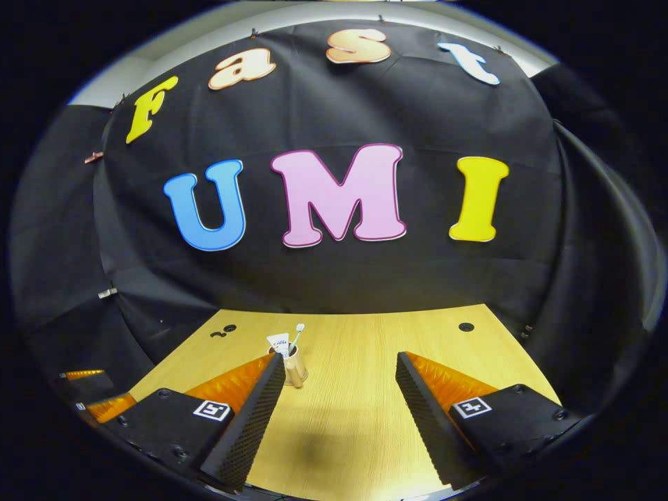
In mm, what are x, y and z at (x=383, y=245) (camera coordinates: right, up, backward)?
(146, 18, -650)

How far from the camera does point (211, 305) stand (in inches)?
34.31

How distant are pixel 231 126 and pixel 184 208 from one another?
33.4 centimetres

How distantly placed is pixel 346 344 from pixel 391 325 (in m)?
0.175

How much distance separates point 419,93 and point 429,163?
0.796 feet

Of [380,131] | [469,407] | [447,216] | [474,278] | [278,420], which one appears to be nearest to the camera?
[469,407]

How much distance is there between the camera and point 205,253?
708mm

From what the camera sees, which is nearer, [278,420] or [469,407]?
[469,407]

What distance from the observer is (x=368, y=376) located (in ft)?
1.594

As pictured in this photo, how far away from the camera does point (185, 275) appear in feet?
2.505

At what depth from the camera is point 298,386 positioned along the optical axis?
0.458 m

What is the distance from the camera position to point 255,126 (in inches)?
20.53

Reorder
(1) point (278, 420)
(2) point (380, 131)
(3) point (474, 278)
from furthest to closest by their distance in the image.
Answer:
(3) point (474, 278)
(2) point (380, 131)
(1) point (278, 420)

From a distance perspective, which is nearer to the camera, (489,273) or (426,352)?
(426,352)

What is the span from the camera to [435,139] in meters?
0.501

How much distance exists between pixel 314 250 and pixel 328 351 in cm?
35.0

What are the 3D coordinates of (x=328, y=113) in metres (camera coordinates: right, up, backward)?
(-0.017, 0.418, -0.498)

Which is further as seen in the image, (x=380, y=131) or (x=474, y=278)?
(x=474, y=278)

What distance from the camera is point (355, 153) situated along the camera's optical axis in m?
0.544

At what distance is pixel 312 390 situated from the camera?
1.486 feet

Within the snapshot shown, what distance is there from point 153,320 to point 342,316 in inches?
34.64

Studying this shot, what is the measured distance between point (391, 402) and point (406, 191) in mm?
609

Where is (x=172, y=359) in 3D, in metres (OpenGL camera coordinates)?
(-0.548, -0.409, -0.522)
